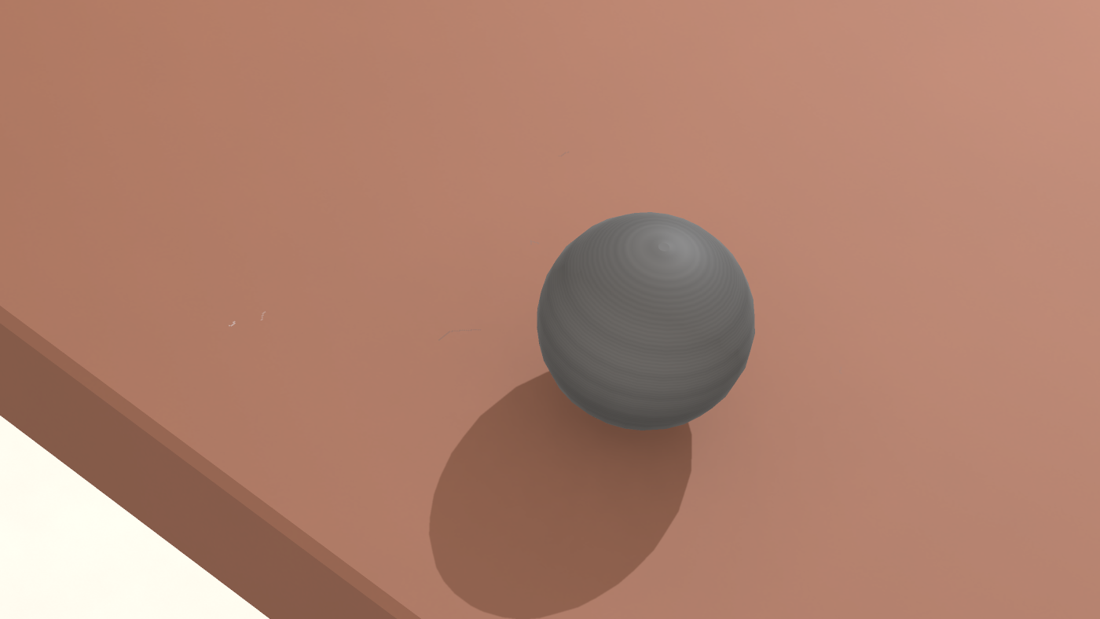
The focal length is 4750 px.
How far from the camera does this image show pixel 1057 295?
0.983 m

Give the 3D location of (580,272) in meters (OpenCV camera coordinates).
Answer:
(0.006, -0.007, 0.917)

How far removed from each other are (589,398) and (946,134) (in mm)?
130

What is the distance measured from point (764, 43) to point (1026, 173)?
64 mm

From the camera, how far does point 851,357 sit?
96.2 cm

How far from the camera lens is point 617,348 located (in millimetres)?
911

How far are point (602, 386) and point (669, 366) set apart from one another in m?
0.014

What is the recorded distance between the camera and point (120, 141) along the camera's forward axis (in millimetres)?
973

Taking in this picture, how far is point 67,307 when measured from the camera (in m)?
0.940

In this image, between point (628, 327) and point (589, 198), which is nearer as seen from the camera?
point (628, 327)

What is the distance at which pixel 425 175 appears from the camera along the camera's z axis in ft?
3.213

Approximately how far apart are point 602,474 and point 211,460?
0.077 meters

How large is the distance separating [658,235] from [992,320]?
9.2 centimetres

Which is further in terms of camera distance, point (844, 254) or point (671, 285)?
point (844, 254)

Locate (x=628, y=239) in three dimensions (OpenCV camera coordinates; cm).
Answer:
(1.5, -1.3, 91.7)

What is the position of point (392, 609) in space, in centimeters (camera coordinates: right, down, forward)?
(-3.0, 5.7, 90.2)

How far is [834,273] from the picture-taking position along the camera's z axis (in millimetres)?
978

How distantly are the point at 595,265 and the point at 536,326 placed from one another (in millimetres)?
43

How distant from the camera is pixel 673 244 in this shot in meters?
0.916

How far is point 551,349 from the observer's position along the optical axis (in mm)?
922
